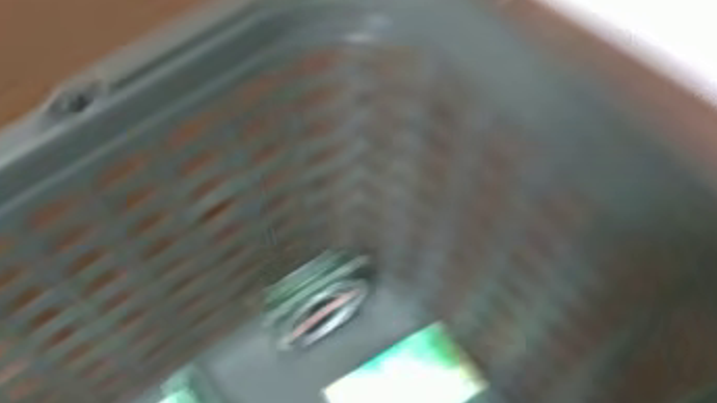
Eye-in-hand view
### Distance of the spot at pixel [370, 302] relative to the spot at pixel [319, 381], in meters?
0.067 meters

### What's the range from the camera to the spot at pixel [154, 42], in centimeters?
28.1 centimeters

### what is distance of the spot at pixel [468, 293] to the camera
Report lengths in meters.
0.401 meters

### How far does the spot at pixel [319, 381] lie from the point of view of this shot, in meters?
0.453 meters

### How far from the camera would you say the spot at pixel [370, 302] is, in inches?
18.9 inches

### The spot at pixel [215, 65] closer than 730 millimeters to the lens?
yes

